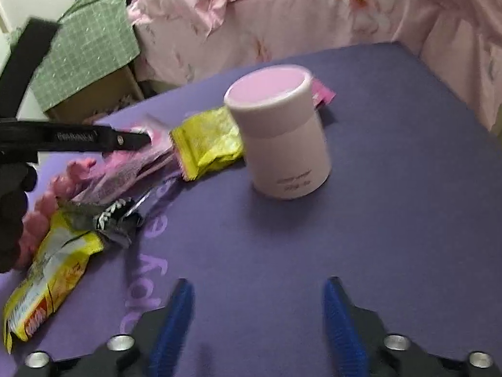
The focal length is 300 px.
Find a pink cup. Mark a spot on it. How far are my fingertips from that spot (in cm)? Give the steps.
Where the fingertips would meet: at (258, 294), depth ≈ 12.9 cm
Pink cup: at (282, 142), depth ≈ 15.5 cm
Ahead = object depth − fingertip depth = 15.5 − 12.9 = 2.6 cm
Right of the fingertips ≈ 1.3 cm
Down from the fingertips ≈ -7.3 cm
Distance = √(ahead² + right² + down²) = √(2.6² + 1.3² + (-7.3)²) = 7.9 cm
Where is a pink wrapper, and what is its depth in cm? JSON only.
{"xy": [131, 168], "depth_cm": 23.5}
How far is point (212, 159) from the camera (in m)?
0.214
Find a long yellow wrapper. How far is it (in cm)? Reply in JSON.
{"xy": [51, 272], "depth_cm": 17.5}
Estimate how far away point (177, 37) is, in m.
0.921
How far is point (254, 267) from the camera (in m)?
0.157
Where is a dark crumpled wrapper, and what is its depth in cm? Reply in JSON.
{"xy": [107, 220], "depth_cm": 18.5}
